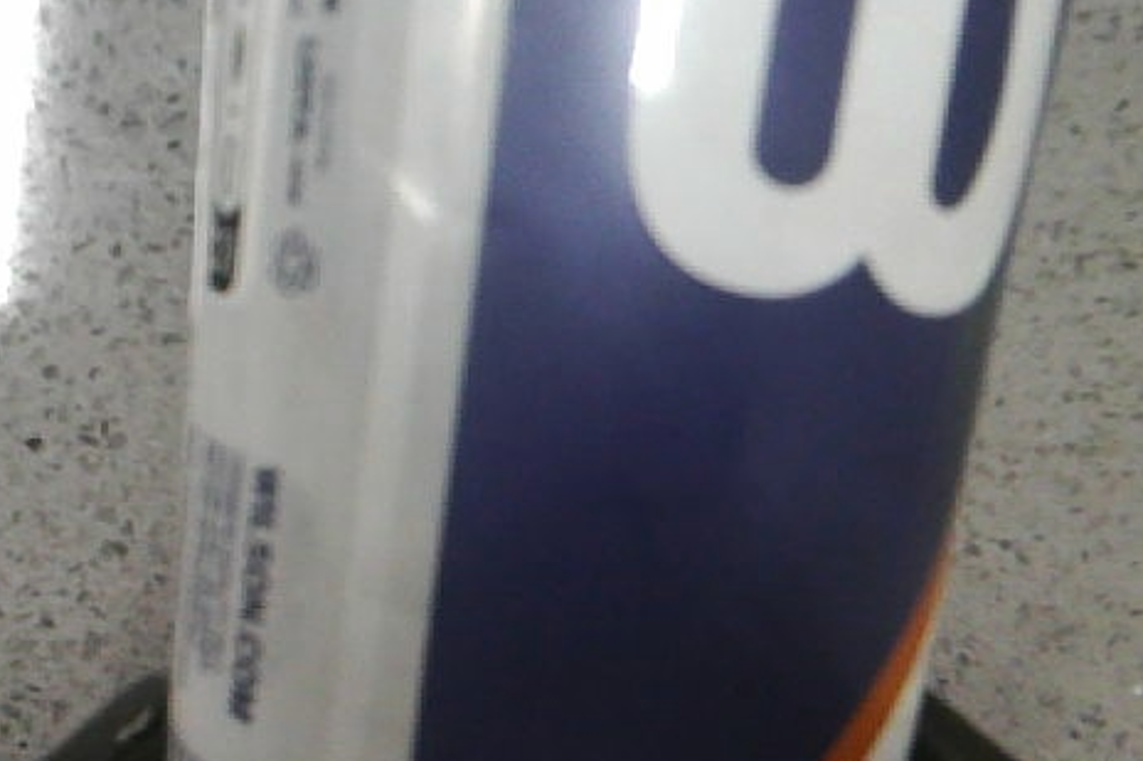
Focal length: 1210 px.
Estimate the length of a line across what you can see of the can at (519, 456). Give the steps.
Real size: about 5.4 cm
Edge pixels: (190, 438), (957, 481)
Size in pixels = sqrt((957 - 190)^2 + (481 - 438)^2) = 768 px
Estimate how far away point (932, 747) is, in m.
0.09
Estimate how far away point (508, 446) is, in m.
0.07
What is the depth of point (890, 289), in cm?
8.0
